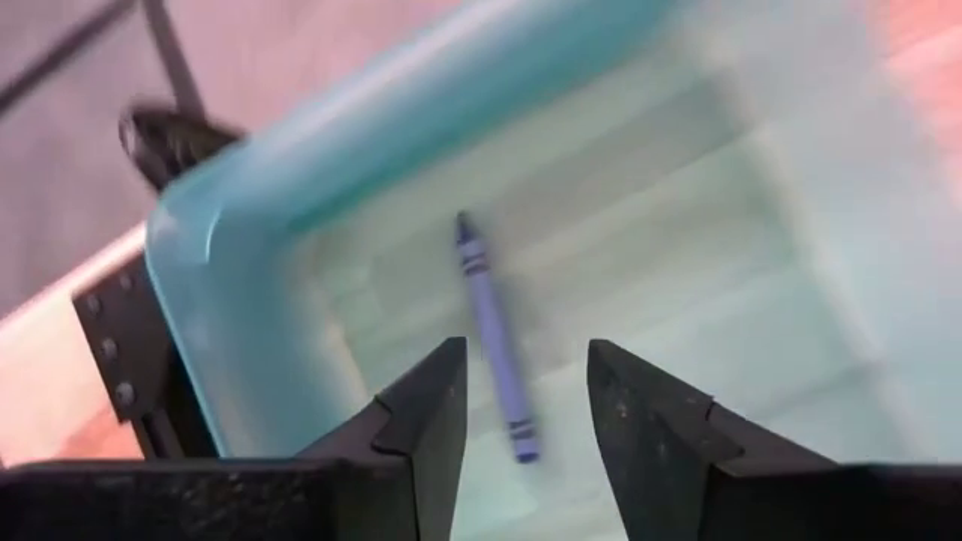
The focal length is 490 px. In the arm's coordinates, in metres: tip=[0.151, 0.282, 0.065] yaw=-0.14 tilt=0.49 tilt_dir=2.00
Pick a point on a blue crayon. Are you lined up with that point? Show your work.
Blue crayon: at (495, 334)
Going straight down, the gripper lands at: (567, 338)
Error right in the picture ~ -0.025 m
Error up in the picture ~ 0.001 m
Picture right, in the arm's axes = (cos(yaw), sin(yaw)) = (cos(-0.14), sin(-0.14)) = (0.990, -0.140)
Picture up, in the arm's axes = (-sin(yaw), cos(yaw)) = (0.140, 0.990)
Move = error right * picture right + error up * picture up = -0.025 * (0.990, -0.140) + 0.001 * (0.140, 0.990) = (-0.025, 0.004) m
Goal = tip + move = (0.151, 0.282) + (-0.025, 0.004) = (0.126, 0.286) m
Length of the move = sqrt((-0.025)**2 + 0.004**2) = 0.025 m
Lined up (within 0.02 m)? 0.025 >= 0.02, so no
